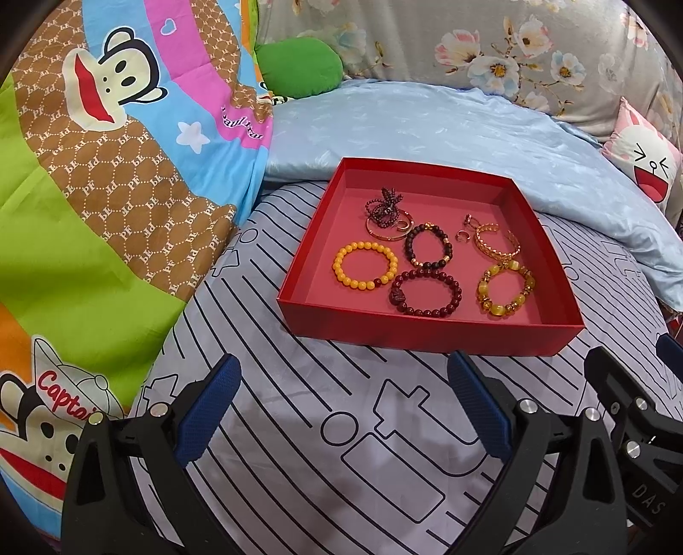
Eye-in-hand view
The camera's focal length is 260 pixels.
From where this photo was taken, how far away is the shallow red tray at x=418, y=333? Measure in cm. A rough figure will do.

The shallow red tray at x=418, y=333 sits about 17 centimeters away.

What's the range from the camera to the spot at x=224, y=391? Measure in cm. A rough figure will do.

It's about 9 centimeters away.

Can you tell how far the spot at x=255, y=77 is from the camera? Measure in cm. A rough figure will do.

56 centimeters, roughly.

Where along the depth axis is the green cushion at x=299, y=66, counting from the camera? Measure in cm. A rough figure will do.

I'd say 67 centimeters.

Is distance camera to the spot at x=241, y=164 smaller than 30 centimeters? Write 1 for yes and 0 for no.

0

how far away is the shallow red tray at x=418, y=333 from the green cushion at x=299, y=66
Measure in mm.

It's about 918 millimeters.

